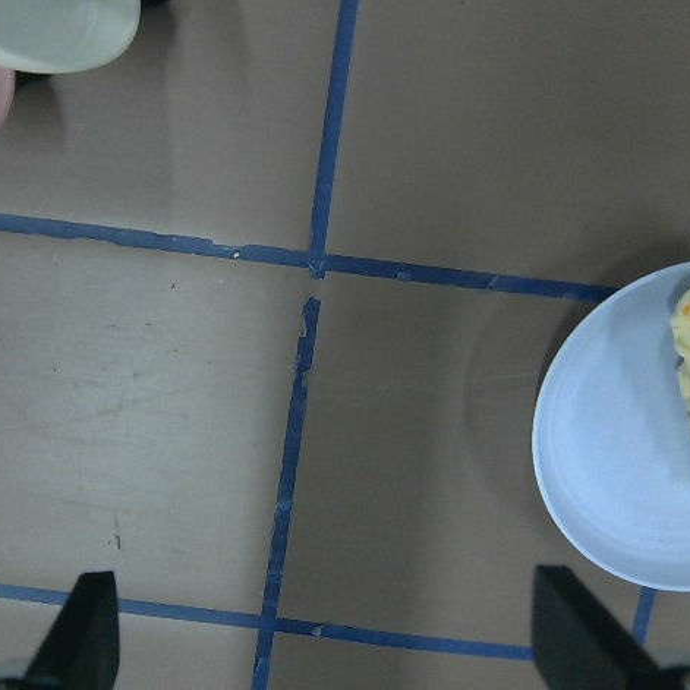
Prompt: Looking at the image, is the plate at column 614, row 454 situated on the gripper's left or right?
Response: Right, judging by the image.

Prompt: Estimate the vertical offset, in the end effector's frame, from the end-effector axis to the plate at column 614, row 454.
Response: Move 1.6 inches down.

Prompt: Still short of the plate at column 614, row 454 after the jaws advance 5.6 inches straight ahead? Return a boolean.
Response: true

